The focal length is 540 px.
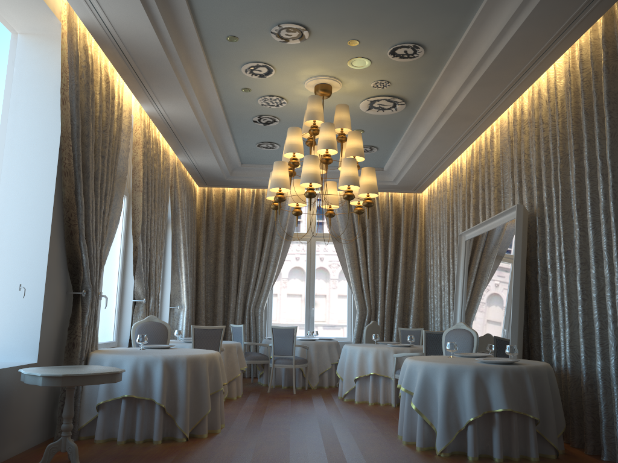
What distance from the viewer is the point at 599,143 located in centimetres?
516

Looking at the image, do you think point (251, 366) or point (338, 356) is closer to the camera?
point (338, 356)

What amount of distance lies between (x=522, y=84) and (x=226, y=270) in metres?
7.36

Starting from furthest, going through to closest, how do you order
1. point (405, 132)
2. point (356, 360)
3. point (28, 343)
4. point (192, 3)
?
point (405, 132)
point (356, 360)
point (192, 3)
point (28, 343)

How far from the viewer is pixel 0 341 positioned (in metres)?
5.00

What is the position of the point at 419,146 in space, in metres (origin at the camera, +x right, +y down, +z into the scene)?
(1.84, -1.42, 8.95)

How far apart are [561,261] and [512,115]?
7.55ft

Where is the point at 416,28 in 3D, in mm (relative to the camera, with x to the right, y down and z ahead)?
(1145, -2177, 5721)

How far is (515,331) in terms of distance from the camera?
6.09m

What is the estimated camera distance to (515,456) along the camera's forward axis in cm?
482

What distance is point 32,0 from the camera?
4.93 meters

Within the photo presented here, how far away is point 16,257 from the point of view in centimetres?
513

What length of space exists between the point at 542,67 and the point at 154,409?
18.2ft

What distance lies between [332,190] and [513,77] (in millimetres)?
2657

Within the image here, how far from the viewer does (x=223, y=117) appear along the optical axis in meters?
8.26

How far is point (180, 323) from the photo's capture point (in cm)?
1029

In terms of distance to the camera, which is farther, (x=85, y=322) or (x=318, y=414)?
(x=318, y=414)

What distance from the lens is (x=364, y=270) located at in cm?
1153

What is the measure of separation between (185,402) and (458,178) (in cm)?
638

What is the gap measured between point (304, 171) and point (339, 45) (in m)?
1.49

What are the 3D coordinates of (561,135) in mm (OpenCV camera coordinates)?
(2806, -1063, 5946)

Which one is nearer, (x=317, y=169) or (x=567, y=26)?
(x=567, y=26)

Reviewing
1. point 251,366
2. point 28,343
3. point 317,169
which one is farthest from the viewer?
point 251,366
